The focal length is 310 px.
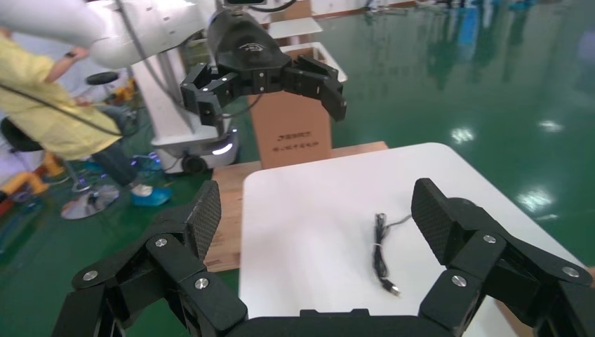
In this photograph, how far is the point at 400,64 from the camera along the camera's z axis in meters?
3.090

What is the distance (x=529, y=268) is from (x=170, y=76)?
1.725 m

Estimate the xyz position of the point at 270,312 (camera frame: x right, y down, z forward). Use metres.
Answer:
(-0.043, 0.210, 0.457)

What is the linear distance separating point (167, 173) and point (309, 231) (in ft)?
5.561

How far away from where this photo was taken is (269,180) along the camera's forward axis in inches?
29.02

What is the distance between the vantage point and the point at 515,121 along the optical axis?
2070mm

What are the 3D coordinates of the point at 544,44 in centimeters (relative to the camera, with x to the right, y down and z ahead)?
(263.1, -136.9, 325.8)

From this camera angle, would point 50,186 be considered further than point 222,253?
Yes

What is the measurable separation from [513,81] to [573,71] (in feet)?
1.997

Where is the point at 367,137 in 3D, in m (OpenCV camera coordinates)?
(0.449, -0.229, 2.028)

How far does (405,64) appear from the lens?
3081mm

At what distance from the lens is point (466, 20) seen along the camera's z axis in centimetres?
383.9

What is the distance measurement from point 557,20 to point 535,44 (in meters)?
1.042

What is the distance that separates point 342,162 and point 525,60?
3187mm

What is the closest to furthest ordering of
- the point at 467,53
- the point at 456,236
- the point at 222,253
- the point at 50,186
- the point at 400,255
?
the point at 456,236 → the point at 400,255 → the point at 222,253 → the point at 50,186 → the point at 467,53

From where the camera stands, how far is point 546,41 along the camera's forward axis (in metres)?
3.299

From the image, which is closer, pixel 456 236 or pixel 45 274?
pixel 456 236

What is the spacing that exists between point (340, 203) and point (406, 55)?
122.96 inches

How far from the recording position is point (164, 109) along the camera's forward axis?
166.4 cm

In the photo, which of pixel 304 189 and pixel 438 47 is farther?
pixel 438 47

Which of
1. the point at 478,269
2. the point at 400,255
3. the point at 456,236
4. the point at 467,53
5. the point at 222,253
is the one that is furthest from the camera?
the point at 467,53

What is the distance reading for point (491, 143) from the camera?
1.881m

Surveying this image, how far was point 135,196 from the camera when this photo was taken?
178.9 centimetres
